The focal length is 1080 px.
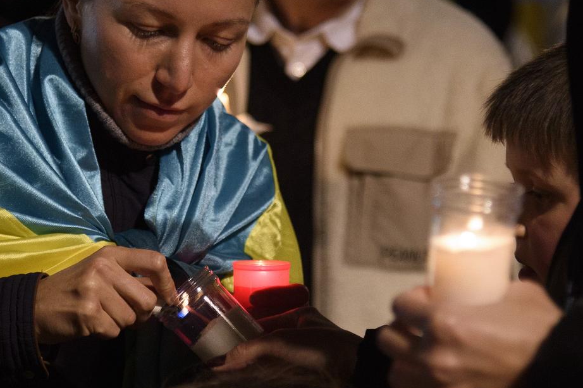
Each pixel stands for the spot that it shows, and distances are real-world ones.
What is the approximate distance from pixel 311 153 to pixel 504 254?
2.36 meters

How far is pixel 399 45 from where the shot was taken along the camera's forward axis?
3.78 m

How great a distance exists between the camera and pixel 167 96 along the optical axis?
78.4 inches

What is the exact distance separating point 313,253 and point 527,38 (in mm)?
7122

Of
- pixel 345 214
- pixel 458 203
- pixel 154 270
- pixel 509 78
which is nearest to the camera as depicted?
pixel 458 203

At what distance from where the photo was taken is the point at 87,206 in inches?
81.1

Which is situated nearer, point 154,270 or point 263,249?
point 154,270

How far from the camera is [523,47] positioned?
29.9 feet

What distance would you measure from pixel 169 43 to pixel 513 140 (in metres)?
0.74

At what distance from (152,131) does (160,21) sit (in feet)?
0.75

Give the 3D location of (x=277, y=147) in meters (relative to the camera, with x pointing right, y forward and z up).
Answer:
(-0.05, 3.64, 0.16)

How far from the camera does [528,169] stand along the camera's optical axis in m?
2.20

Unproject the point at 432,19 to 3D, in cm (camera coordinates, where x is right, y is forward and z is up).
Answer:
(50, 385, 61)

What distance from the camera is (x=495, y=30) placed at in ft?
27.3

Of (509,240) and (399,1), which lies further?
(399,1)

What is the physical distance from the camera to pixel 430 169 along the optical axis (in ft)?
12.1

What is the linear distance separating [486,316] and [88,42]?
1039 millimetres

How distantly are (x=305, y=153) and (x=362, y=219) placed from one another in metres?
0.30

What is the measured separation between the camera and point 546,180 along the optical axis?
2178mm

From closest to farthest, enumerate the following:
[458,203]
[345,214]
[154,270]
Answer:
[458,203]
[154,270]
[345,214]

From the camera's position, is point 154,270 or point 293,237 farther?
point 293,237

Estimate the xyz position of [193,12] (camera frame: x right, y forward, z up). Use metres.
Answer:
(-0.18, 1.96, 0.33)

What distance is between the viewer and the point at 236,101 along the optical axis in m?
3.59
